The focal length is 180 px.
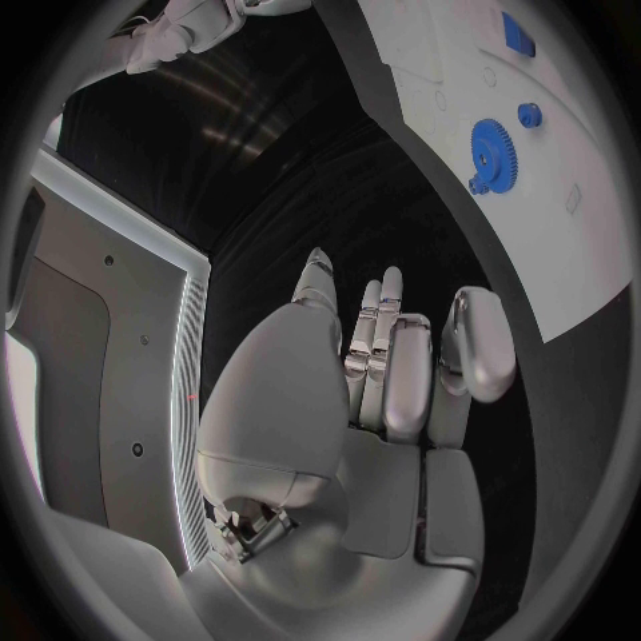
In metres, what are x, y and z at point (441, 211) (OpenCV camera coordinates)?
(0.420, -0.316, 0.530)

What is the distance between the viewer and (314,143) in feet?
3.532

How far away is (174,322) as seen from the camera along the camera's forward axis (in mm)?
1252

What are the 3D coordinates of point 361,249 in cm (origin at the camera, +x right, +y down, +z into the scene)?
(14.8, -23.1, 69.4)

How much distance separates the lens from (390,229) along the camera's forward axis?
637mm

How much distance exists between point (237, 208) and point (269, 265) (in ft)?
2.537

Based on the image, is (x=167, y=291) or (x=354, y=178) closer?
(x=354, y=178)

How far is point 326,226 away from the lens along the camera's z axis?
2.732ft

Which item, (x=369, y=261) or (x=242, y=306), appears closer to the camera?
(x=369, y=261)

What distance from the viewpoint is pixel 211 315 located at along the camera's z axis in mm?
1399

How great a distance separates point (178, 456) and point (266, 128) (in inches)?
77.25

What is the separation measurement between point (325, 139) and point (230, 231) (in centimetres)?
106.8

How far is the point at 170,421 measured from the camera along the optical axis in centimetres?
103.0

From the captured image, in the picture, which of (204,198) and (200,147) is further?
(204,198)

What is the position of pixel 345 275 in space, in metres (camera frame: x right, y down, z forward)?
(0.085, -0.146, 0.711)

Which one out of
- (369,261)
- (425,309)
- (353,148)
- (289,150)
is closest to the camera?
(425,309)

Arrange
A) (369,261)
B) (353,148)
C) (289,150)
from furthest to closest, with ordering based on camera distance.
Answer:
(289,150)
(353,148)
(369,261)

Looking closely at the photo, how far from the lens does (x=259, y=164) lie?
1.139 metres

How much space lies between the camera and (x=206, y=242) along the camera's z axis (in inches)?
61.97

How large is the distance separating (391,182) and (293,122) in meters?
0.818

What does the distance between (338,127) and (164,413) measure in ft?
6.880

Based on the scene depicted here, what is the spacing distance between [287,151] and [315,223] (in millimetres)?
679

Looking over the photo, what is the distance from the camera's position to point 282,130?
972mm
